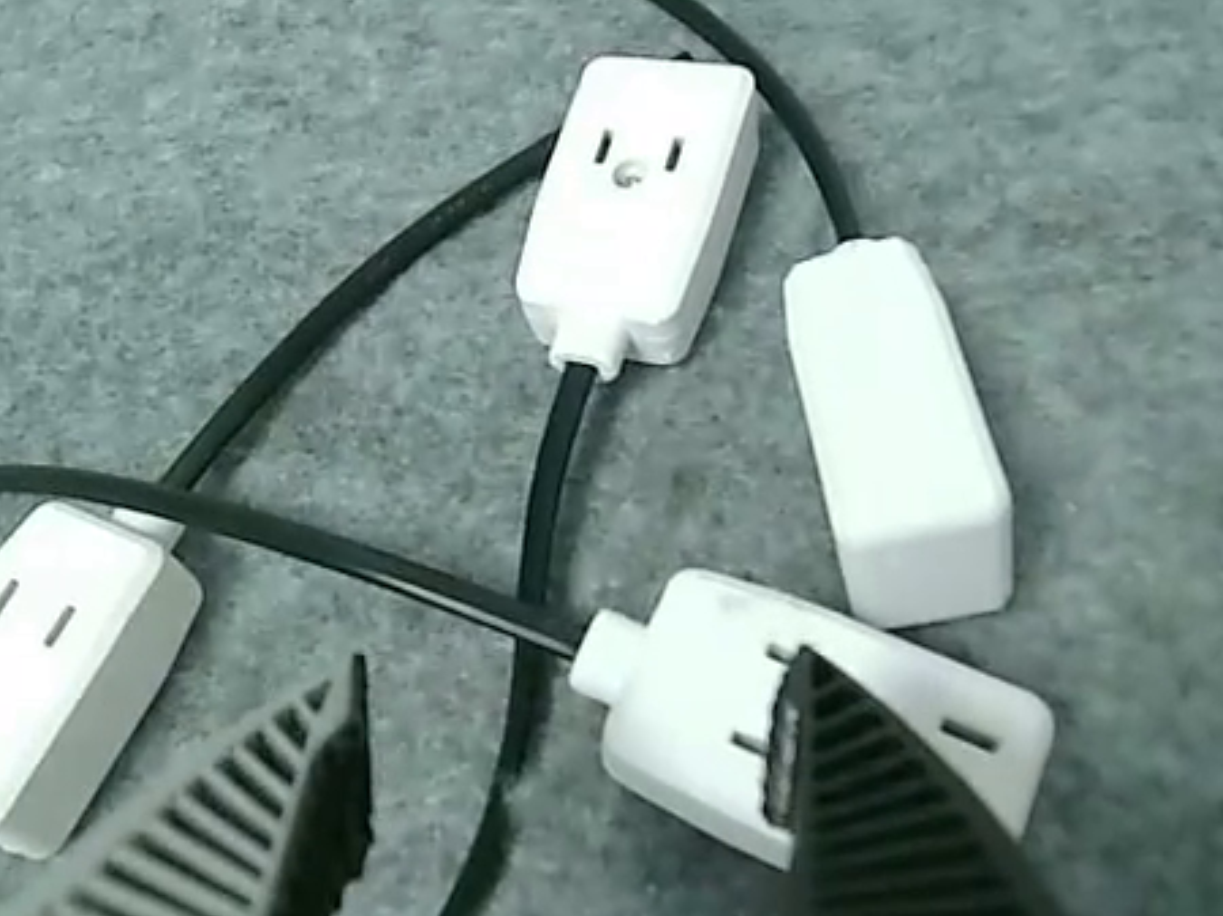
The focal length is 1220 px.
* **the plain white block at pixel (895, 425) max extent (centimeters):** 5.4
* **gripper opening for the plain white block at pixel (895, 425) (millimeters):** 21
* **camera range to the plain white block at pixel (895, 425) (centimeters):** 15.7
